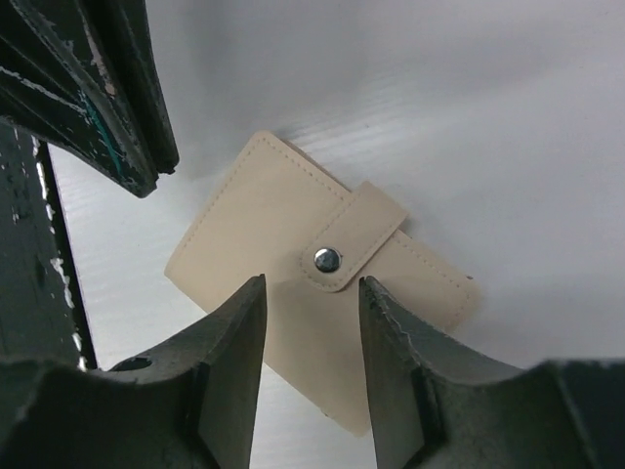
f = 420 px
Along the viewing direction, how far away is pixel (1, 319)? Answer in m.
Depth: 0.203 m.
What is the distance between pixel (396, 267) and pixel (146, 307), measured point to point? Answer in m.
roughly 0.114 m
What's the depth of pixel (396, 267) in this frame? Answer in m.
It's 0.160 m away.
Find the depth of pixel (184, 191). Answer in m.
Estimated at 0.188 m.
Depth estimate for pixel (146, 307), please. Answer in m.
Looks like 0.192 m.
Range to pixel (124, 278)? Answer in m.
Maybe 0.193 m.
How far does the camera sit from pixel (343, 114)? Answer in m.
Estimated at 0.176 m.
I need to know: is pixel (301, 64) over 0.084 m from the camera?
yes
